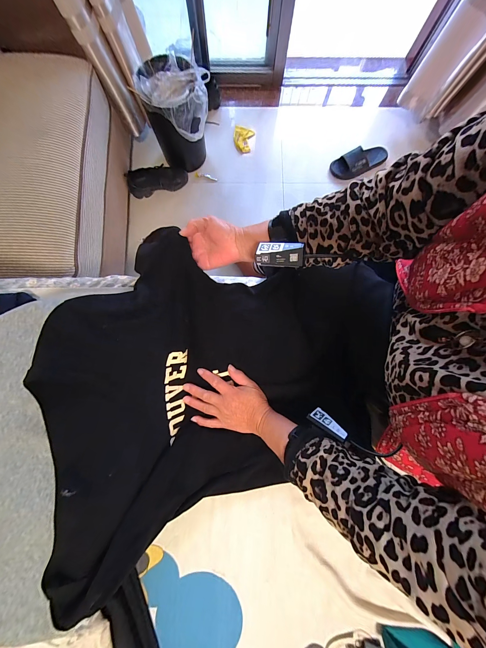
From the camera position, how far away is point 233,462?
408 mm

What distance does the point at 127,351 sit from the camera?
0.354m

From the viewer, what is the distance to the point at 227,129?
45.50 inches

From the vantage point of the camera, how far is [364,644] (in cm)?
37.9

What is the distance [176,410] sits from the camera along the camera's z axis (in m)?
0.416

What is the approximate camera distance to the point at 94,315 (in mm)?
330

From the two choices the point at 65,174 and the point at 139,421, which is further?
the point at 65,174

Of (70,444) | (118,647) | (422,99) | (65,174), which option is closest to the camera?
(70,444)

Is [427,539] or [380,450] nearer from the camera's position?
[427,539]

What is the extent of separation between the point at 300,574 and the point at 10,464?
1.539 ft

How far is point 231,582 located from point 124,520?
24.4 centimetres

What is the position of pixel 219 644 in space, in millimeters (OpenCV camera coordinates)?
(-39, 527, 384)

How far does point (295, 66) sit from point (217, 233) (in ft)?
4.467

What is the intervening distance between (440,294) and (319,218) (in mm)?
172

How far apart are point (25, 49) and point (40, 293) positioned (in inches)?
35.36

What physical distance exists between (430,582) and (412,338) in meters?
0.217

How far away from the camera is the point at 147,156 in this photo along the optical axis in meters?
1.187

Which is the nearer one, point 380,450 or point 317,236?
point 317,236

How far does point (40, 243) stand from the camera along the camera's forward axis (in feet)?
2.209

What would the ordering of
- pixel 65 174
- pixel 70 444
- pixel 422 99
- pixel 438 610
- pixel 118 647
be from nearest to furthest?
pixel 438 610 → pixel 70 444 → pixel 118 647 → pixel 65 174 → pixel 422 99

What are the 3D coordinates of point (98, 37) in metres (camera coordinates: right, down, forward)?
(-0.444, -0.878, 0.715)

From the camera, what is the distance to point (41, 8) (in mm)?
638

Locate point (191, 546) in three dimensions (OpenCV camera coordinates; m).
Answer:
(-0.089, 0.382, 0.401)
